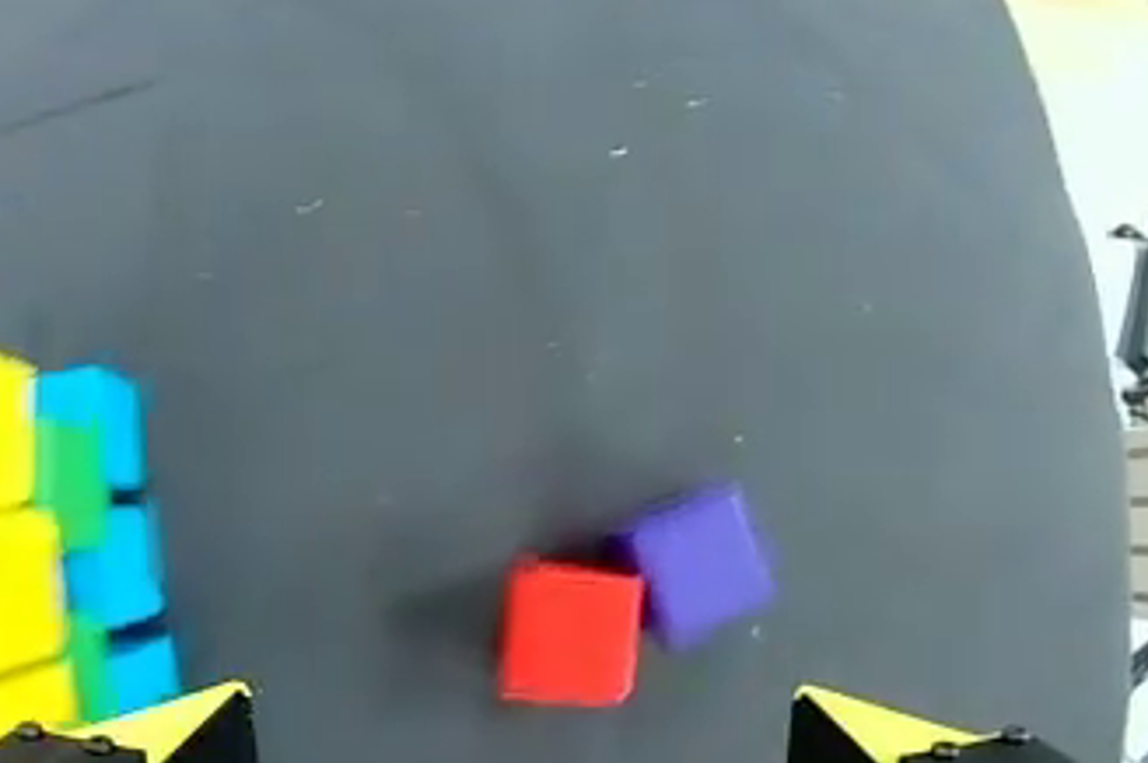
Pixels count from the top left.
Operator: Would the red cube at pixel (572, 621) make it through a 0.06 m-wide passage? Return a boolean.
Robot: true
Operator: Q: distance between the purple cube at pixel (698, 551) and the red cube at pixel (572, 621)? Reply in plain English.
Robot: Roughly 0.035 m in a straight line.
